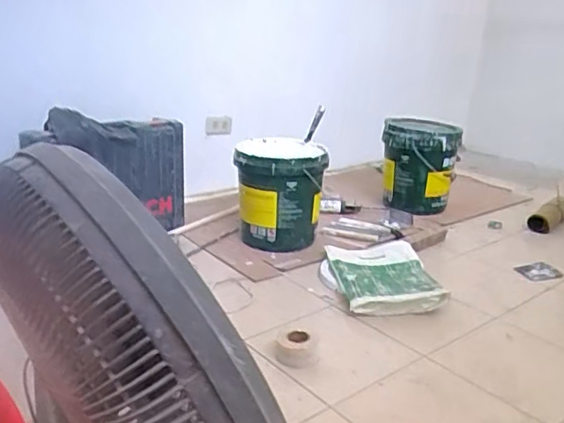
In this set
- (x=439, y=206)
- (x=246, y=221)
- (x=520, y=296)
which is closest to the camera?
(x=520, y=296)

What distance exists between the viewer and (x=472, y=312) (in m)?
1.52

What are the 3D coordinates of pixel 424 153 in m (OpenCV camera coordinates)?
(0.618, -0.251, 2.420)

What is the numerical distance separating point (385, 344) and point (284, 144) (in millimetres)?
1172

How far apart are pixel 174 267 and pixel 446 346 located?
106.7 centimetres

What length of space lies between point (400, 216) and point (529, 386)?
119.1cm

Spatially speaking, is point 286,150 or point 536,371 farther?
point 286,150

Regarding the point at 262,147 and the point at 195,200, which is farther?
the point at 195,200

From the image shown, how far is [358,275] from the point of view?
5.664ft

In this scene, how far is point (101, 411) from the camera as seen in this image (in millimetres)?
459

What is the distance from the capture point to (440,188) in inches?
91.09

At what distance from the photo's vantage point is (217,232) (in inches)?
84.94

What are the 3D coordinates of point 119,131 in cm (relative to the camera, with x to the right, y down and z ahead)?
(-59.3, -29.3, 201.8)

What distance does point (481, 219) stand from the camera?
2.29 meters

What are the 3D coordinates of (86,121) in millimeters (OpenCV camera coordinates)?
(-654, -301, 1852)

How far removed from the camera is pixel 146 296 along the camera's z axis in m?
0.45

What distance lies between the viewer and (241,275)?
1.75m

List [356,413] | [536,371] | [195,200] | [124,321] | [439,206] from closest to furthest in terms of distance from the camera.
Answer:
[124,321], [356,413], [536,371], [439,206], [195,200]

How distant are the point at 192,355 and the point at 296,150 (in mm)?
1961

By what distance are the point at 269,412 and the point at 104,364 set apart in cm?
14.7

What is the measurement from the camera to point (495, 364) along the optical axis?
1.33 metres

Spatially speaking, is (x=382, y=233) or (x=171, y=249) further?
(x=382, y=233)

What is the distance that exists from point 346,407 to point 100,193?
2.706ft
